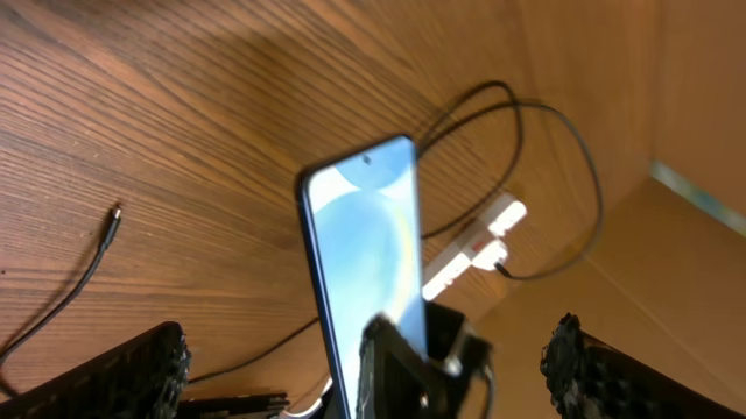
Lining up the fingers on the phone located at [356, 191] means moving them 0.7 centimeters left and 0.4 centimeters up.
The axial distance from the jaws to the phone is 8.8 centimeters.
